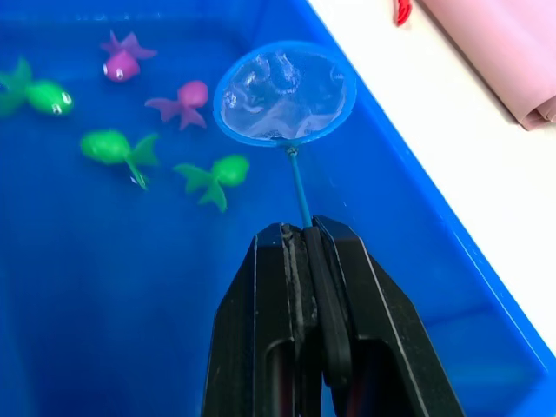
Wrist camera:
The distance from the camera to the point at [182, 102] is 21 centimetres.
The depth at the point at [54, 109] is 18 centimetres.
Measured point to point, the point at [413, 177] and the point at [453, 220] are 3 centimetres apart.
